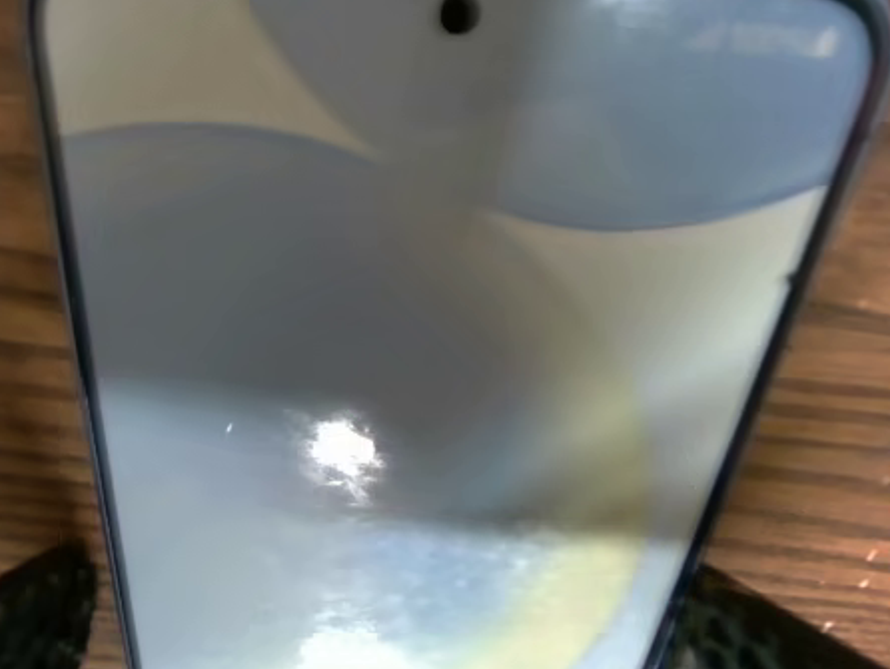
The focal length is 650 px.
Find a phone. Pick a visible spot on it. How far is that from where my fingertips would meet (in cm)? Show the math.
Where the fingertips would meet: pixel (371, 584), depth ≈ 9.5 cm
Phone: pixel (445, 214), depth ≈ 6.8 cm
Ahead = object depth - fingertip depth = 6.8 - 9.5 = -2.7 cm
Right of the fingertips ≈ 0.8 cm
Down from the fingertips ≈ -4.9 cm
Straight-line distance = sqrt(ahead^2 + right^2 + down^2) = sqrt((-2.7)^2 + 0.8^2 + (-4.9)^2) = 5.7 cm
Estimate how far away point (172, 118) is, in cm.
6.5
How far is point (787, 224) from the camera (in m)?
0.069
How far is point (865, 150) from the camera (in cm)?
6.6
